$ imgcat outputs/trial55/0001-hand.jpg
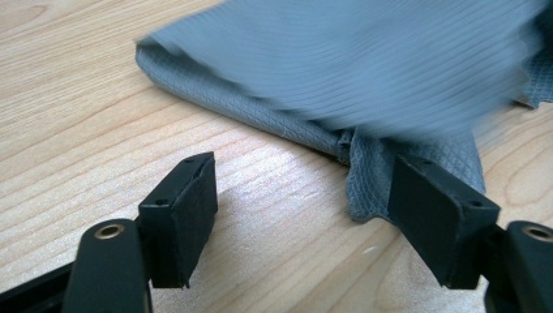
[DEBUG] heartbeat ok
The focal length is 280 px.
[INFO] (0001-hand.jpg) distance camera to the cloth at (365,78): 0.105 m.
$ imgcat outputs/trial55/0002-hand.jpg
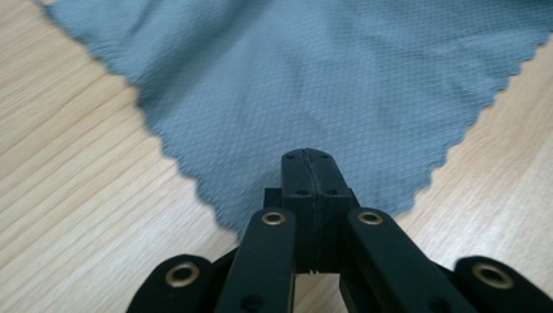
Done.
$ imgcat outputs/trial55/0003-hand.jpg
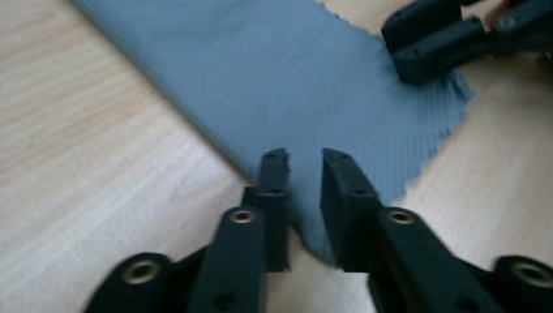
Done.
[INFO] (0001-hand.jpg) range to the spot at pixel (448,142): 0.092 m.
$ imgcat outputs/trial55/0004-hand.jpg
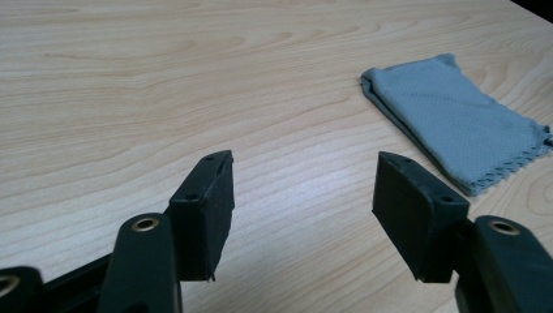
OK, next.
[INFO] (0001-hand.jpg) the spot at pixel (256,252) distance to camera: 0.098 m.
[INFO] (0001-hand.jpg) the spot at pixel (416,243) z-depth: 0.077 m.
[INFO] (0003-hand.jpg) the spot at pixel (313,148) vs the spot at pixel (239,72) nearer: The spot at pixel (313,148).
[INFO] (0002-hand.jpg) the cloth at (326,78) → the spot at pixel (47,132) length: 0.131 m.
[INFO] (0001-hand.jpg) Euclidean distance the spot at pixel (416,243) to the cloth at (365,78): 0.060 m.
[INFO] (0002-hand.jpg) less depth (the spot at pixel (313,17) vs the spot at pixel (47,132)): The spot at pixel (47,132).
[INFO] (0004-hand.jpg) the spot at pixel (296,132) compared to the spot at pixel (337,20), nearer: The spot at pixel (296,132).
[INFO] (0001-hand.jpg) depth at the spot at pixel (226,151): 0.118 m.
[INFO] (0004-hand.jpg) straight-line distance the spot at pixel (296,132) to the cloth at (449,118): 0.129 m.
